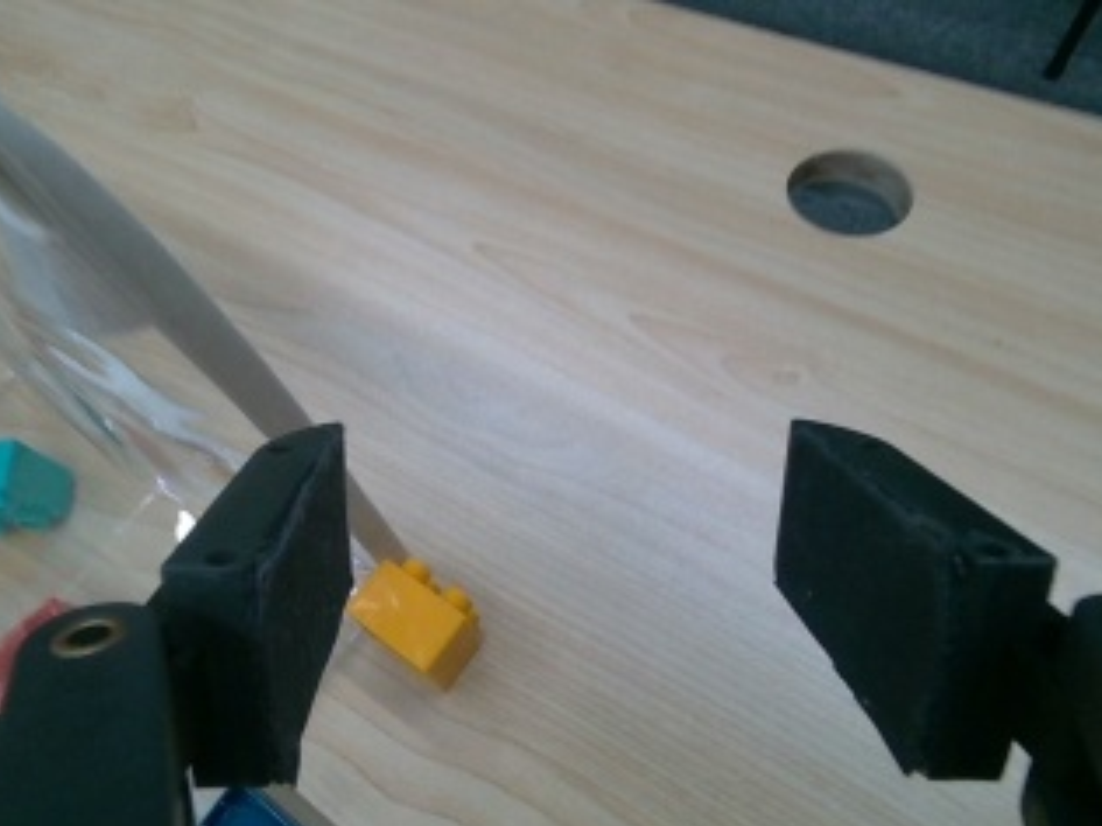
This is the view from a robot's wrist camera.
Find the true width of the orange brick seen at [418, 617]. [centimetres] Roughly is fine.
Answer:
2 cm
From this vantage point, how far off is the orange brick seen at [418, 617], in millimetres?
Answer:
216 mm
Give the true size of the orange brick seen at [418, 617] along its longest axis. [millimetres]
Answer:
38 mm
